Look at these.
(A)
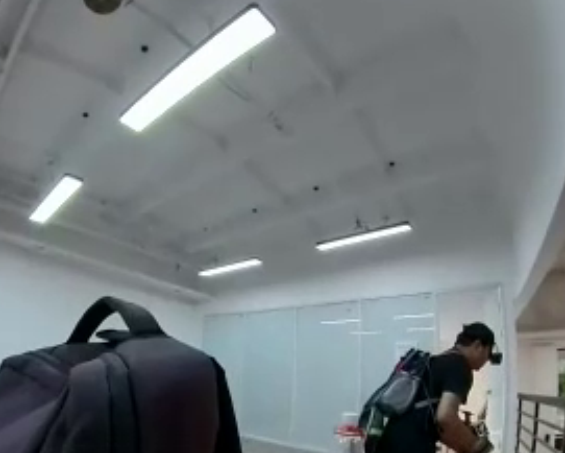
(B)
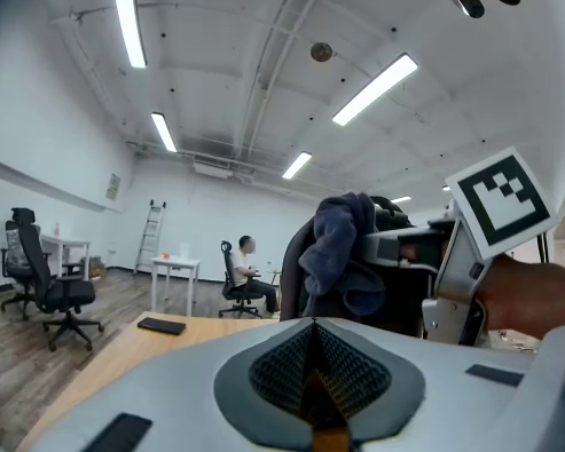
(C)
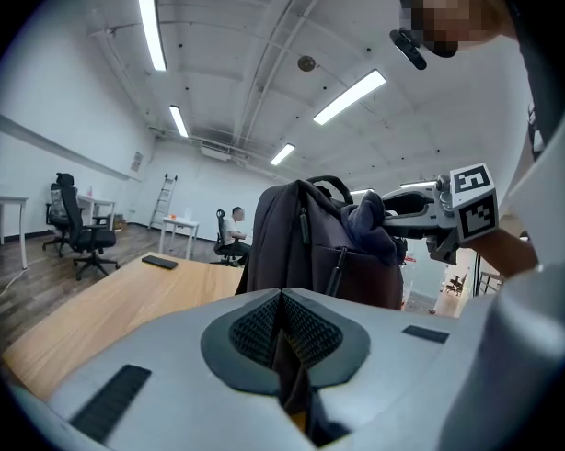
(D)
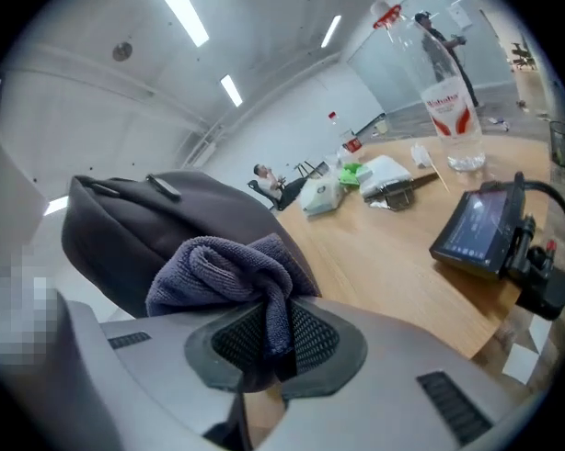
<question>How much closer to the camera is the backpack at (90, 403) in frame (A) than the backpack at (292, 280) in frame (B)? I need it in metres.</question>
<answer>0.12 m</answer>
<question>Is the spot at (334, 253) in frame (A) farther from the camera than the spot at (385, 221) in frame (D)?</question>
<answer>yep</answer>
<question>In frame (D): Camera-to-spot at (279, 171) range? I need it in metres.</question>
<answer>4.39 m</answer>
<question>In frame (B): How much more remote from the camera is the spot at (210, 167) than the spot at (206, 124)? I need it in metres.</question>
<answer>0.75 m</answer>
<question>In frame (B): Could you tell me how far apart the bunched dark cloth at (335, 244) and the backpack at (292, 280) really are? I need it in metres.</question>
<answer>0.11 m</answer>
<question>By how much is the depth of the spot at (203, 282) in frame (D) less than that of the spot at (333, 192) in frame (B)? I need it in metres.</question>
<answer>5.37 m</answer>
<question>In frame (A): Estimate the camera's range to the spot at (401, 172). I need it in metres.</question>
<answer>4.61 m</answer>
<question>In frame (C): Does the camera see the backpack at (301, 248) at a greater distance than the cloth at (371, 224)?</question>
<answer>nope</answer>
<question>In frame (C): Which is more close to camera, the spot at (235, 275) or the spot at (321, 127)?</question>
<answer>the spot at (235, 275)</answer>
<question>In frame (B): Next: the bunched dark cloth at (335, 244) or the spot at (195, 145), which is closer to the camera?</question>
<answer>the bunched dark cloth at (335, 244)</answer>
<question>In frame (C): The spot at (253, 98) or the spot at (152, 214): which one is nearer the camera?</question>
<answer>the spot at (253, 98)</answer>
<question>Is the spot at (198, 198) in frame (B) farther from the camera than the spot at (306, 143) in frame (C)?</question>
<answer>yep</answer>
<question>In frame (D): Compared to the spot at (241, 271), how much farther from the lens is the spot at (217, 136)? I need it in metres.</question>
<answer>3.32 m</answer>
